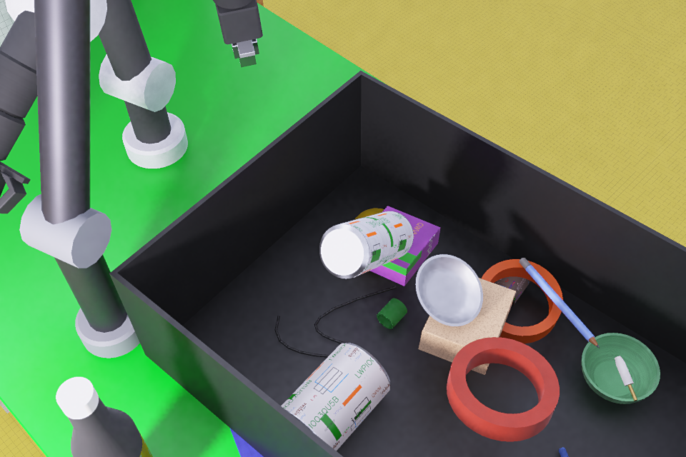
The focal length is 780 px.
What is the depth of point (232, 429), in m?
0.861
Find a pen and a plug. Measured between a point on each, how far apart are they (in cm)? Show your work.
Pen: at (559, 301), depth ≈ 87.1 cm
Plug: at (625, 375), depth ≈ 84.3 cm
Gap in the image plane ≈ 10.1 cm
Depth gap = 87.1 − 84.3 = 2.8 cm
Total distance = √(gap in the image plane² + depth gap²) = √(10.1² + 2.8²) = 10.5 cm
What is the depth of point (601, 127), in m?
2.266
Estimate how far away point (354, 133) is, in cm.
103.5
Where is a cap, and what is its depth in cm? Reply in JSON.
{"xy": [391, 313], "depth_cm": 92.1}
